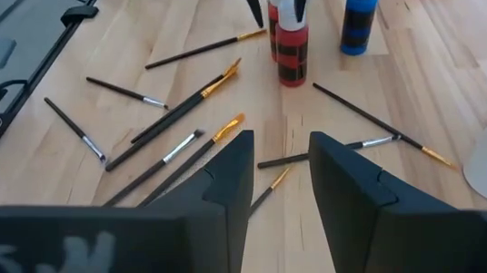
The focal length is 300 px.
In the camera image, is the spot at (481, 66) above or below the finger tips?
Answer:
above
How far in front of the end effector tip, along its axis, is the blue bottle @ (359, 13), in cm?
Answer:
24.9cm
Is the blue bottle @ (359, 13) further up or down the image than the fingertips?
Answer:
up
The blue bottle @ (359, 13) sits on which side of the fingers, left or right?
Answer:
right
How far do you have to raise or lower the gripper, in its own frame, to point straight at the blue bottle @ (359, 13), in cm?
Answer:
up: 4.3cm
